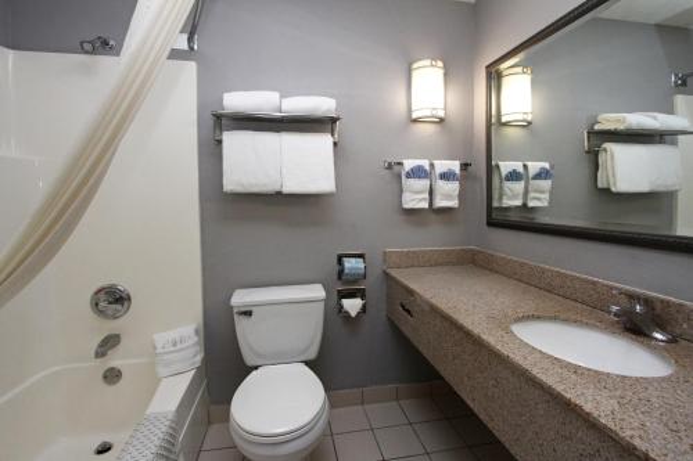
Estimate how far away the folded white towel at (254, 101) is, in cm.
153.6
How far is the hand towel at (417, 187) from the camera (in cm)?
177.8
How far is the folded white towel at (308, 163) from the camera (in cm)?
161.1
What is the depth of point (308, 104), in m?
1.57
